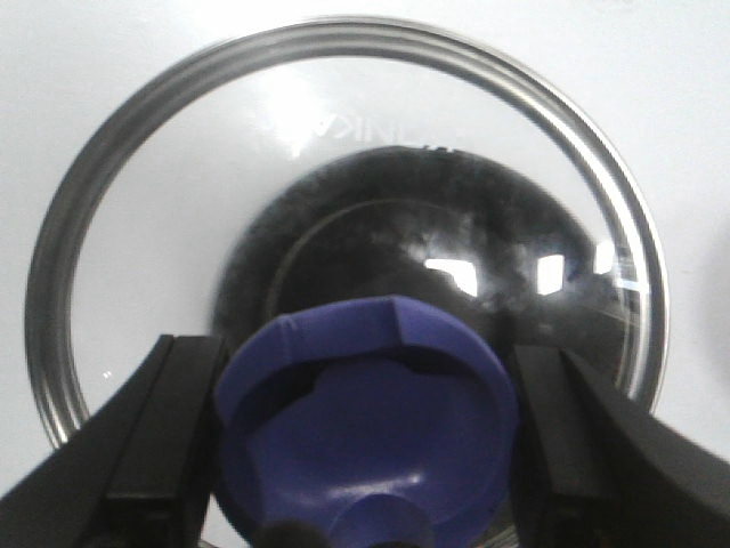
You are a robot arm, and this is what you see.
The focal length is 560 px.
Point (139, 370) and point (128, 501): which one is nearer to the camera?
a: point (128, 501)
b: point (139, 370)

a

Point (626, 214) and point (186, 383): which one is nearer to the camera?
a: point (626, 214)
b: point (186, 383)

b

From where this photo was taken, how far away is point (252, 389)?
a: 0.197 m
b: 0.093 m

b

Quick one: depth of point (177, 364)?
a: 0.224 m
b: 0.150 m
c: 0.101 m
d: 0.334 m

c

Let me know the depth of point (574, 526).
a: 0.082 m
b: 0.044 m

a

